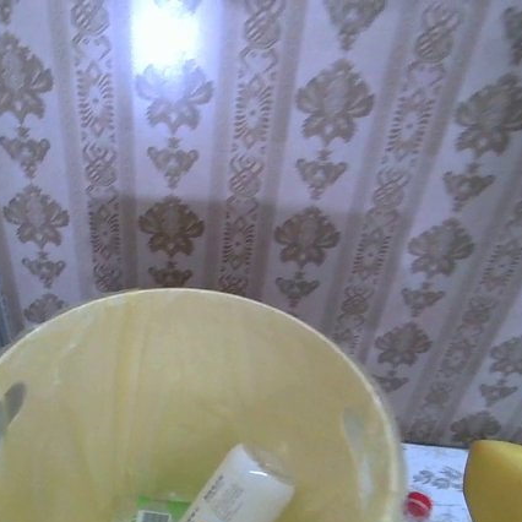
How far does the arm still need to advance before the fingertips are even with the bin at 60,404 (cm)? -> 23.9 cm
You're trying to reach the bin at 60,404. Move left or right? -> Left
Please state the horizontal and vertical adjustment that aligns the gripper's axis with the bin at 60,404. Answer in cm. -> Left 12.5 cm, then down 17.7 cm
